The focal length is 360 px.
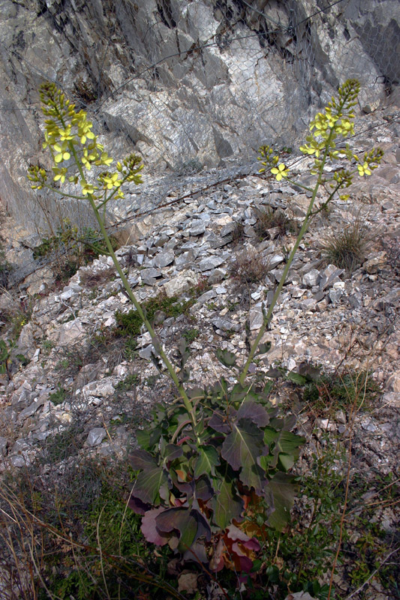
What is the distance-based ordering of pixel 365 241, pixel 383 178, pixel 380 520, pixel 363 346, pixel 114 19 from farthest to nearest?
1. pixel 114 19
2. pixel 383 178
3. pixel 365 241
4. pixel 363 346
5. pixel 380 520

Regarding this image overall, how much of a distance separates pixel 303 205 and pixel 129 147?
4.78m

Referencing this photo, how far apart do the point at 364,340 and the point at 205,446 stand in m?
1.80

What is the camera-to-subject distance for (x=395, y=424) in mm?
2119

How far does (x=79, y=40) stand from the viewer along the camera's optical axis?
8453mm

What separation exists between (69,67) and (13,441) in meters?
8.82

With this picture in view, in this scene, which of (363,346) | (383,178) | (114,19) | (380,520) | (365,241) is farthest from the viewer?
(114,19)

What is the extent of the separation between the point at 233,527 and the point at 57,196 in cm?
776

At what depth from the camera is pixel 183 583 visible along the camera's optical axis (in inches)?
63.7

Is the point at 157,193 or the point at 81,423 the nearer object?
the point at 81,423

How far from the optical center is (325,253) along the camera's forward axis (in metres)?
3.75

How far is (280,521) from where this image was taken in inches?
61.2

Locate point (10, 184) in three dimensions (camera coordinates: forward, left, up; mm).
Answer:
(8453, 4460, 2723)

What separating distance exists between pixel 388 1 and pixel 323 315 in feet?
20.8

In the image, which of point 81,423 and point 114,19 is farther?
point 114,19

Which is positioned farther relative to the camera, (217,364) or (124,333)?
(124,333)

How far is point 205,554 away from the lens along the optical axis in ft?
4.80

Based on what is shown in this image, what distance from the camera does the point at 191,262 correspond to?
4.72 metres

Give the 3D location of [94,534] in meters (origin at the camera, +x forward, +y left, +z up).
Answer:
(1.98, 0.58, -1.29)

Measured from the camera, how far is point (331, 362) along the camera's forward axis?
2.70 metres

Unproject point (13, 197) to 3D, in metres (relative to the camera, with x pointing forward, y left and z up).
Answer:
(8.34, 4.31, 2.37)

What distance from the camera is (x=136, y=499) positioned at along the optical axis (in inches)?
65.6

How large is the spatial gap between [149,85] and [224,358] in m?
8.08
